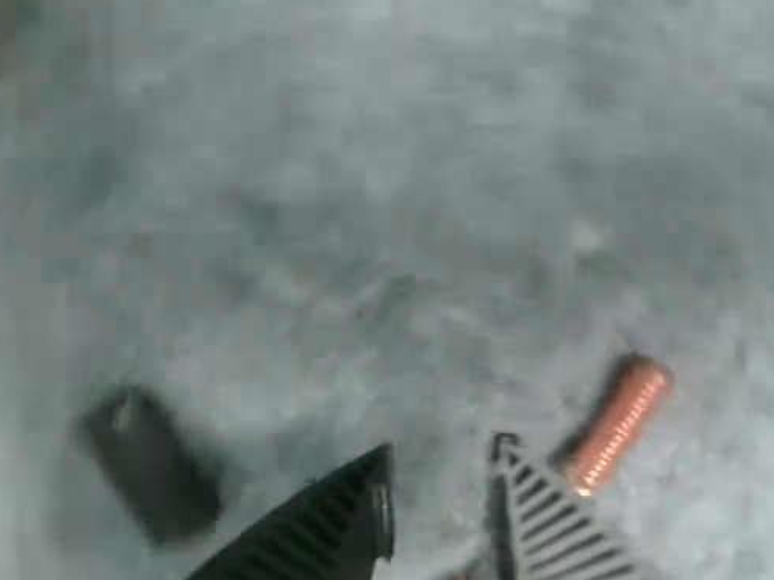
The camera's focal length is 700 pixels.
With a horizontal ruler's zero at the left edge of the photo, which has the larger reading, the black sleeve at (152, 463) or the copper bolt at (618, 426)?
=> The copper bolt
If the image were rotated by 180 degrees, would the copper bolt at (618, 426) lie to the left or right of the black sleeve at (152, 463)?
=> Left
